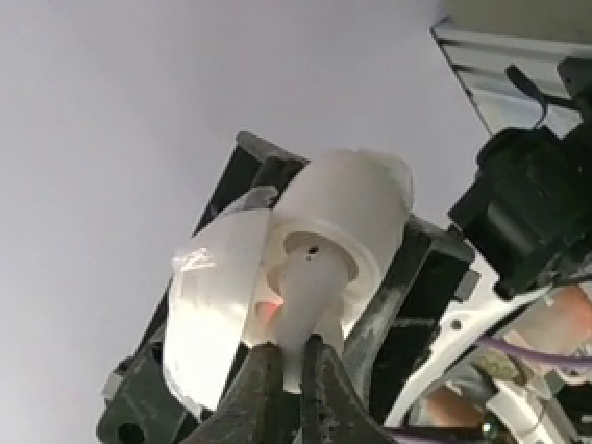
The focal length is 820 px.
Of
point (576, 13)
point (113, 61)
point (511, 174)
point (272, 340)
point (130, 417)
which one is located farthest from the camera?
point (113, 61)

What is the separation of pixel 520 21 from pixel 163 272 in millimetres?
382

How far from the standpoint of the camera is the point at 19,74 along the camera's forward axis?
0.685 meters

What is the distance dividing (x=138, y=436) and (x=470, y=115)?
2.060ft

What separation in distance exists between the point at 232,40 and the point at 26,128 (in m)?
0.192

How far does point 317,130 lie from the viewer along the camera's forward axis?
76.5 centimetres

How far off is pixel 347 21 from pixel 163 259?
0.274 meters

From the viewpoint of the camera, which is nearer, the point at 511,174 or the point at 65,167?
the point at 511,174

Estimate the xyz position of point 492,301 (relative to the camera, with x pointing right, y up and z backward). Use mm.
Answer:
(120, -48, -492)

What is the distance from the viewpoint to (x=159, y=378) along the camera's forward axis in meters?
0.227

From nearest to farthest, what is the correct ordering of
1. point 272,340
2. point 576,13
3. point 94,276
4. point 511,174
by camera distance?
point 272,340, point 511,174, point 576,13, point 94,276

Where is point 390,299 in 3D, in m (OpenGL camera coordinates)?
(0.019, -0.015, -0.163)

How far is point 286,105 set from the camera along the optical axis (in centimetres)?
75.1

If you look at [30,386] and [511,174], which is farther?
[30,386]

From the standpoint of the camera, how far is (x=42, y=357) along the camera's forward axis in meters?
0.755

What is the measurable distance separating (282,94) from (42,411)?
37.1cm

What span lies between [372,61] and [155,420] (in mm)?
578

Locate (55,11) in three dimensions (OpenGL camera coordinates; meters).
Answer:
(-0.197, 0.172, -0.679)

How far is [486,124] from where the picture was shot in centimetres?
81.5

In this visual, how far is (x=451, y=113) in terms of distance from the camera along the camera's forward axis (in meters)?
0.796

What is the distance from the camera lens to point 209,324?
0.141 meters

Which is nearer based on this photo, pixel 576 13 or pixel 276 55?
pixel 576 13

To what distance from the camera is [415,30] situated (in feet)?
2.505
